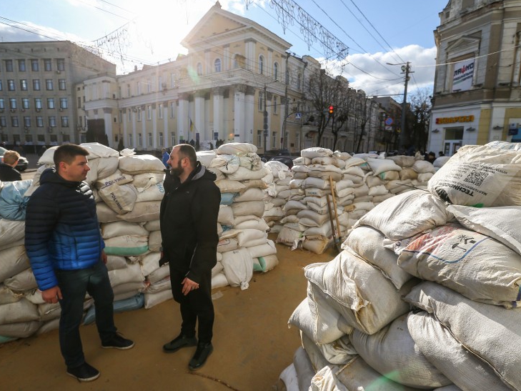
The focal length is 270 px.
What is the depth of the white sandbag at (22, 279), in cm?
247.5
